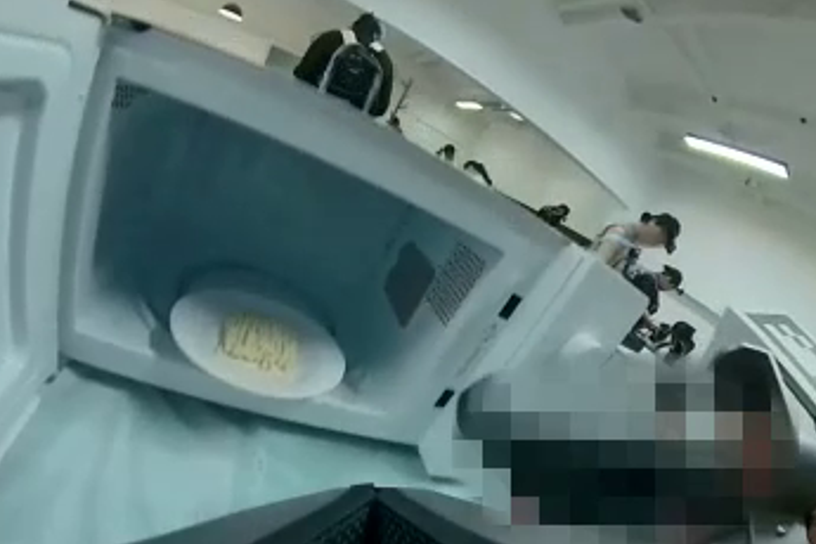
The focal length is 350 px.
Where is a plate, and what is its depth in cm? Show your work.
Position in the image: (240, 327)
Edges: (180, 298), (340, 379)
Apparent size = sqrt((340 - 180)**2 + (379 - 298)**2) = 179 px
Actual size ~ 15.5 cm
Depth = focal length * actual size / apparent size = 350 * 15.5 / 179 = 30.3 cm
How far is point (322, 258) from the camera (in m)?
0.46
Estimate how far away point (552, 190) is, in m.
4.89
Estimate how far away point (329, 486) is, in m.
0.28
